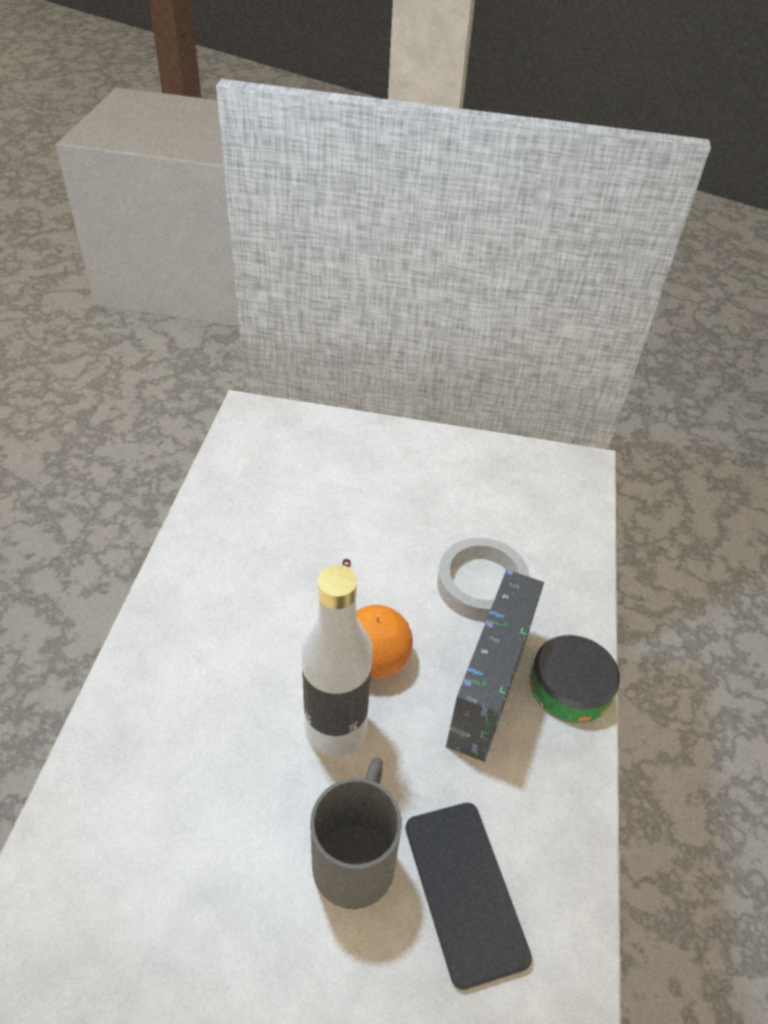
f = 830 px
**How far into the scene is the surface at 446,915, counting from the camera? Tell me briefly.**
68.4 cm.

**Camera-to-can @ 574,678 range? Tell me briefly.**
Somewhere near 81.2 cm.

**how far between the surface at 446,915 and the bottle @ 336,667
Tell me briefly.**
Best guess: 22.5 cm.

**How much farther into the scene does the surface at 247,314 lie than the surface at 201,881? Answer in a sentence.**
The surface at 247,314 sits 45.2 cm further back.

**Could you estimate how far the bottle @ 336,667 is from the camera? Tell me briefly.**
67.5 cm, roughly.

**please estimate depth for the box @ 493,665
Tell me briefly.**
Approximately 74.7 cm.

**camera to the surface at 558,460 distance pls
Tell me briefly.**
Depth: 107.2 cm.

